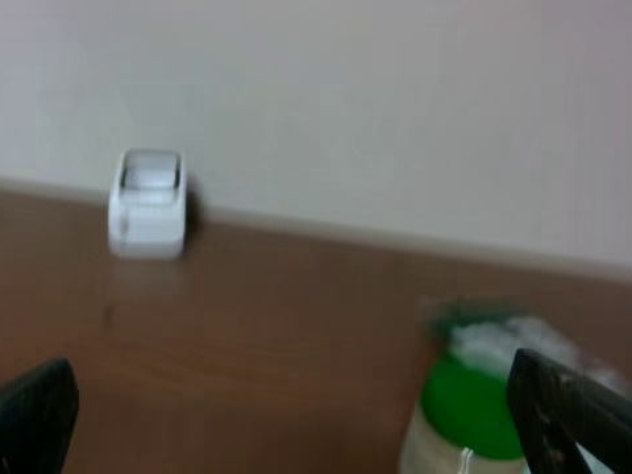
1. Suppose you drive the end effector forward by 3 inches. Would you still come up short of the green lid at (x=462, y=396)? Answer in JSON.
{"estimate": true}
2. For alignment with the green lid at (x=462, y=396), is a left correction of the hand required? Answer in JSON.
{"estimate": false}
